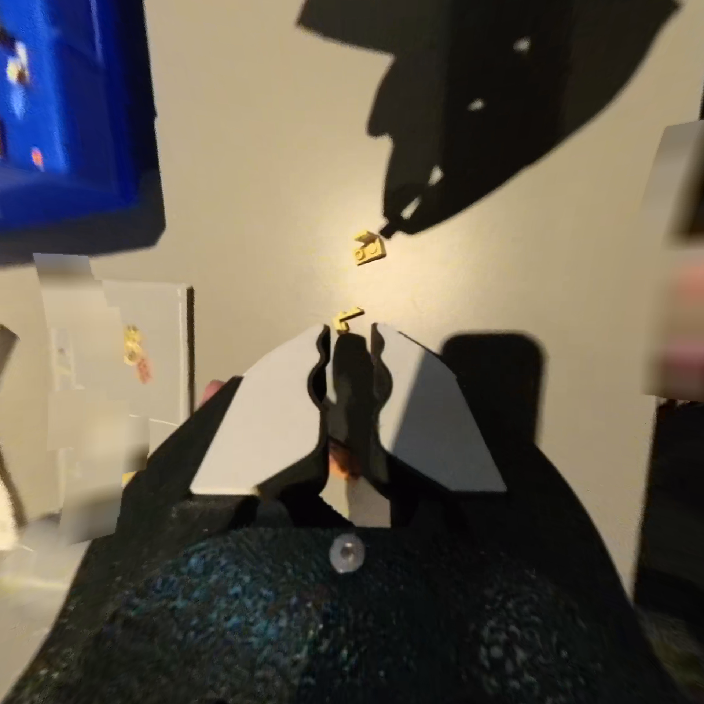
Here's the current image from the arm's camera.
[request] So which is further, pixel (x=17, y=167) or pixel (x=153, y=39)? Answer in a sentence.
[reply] It's pixel (x=153, y=39).
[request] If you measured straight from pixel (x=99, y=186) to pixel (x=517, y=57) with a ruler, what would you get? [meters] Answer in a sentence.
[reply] I get 0.212 m.
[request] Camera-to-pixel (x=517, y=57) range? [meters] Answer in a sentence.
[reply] Pixel (x=517, y=57) sits about 0.132 m away.
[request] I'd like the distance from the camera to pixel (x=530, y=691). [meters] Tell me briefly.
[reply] 0.036 m, roughly.
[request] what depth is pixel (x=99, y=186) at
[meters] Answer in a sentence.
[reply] I'd estimate 0.154 m.
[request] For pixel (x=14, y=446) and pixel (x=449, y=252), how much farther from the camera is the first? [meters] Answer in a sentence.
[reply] Pixel (x=14, y=446) is 0.105 m farther back.
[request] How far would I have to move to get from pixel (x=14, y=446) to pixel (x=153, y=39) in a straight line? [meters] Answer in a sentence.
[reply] The distance is about 0.326 m.
